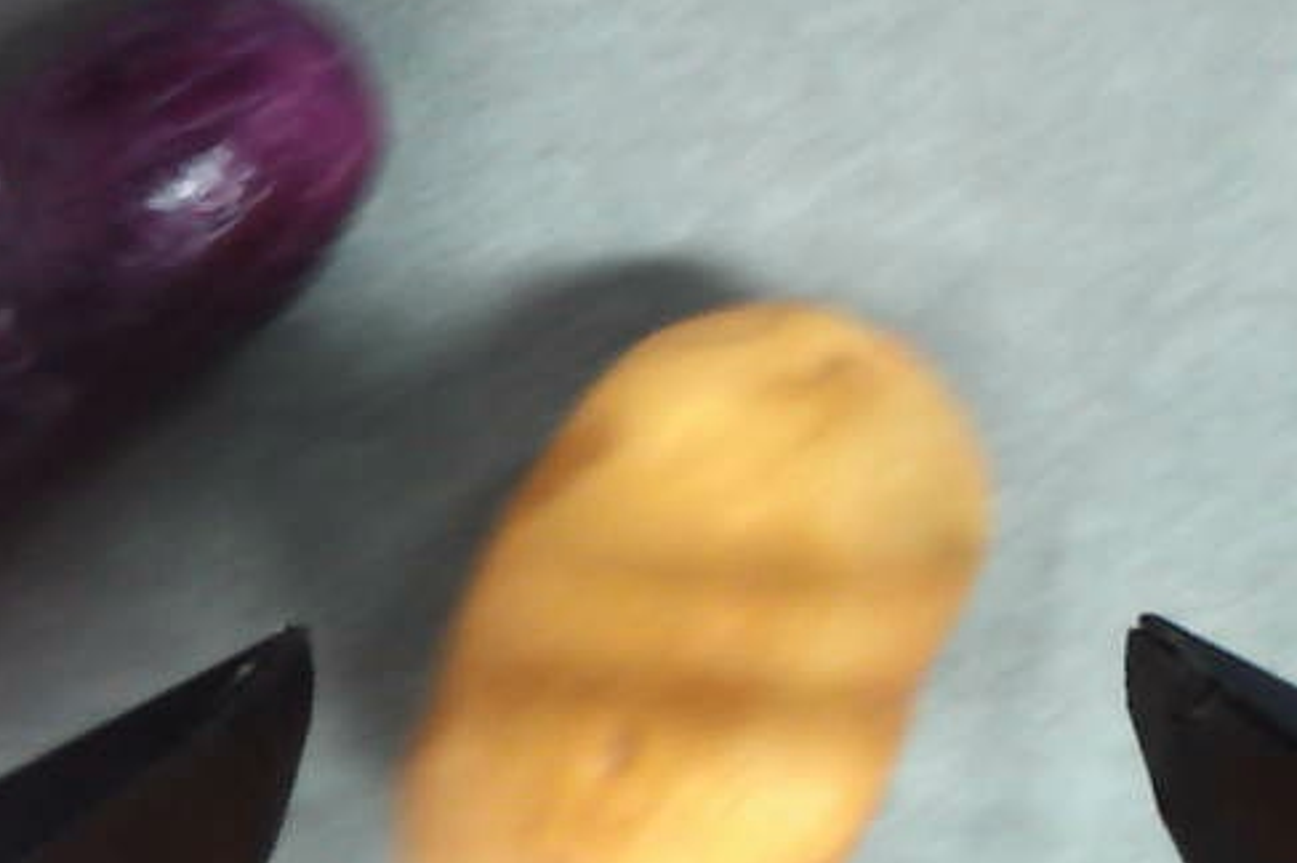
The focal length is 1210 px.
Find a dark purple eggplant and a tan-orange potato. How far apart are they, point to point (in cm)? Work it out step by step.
Dark purple eggplant: at (78, 257), depth ≈ 14.6 cm
Tan-orange potato: at (699, 645), depth ≈ 13.3 cm
Difference across the image ≈ 8.7 cm
Depth difference = 14.6 − 13.3 = 1.3 cm
Straight-line distance = √(difference across the image² + depth difference²) = √(8.7² + 1.3²) = 8.8 cm
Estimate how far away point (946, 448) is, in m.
0.15
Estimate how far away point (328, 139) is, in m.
0.15
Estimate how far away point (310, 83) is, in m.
0.15
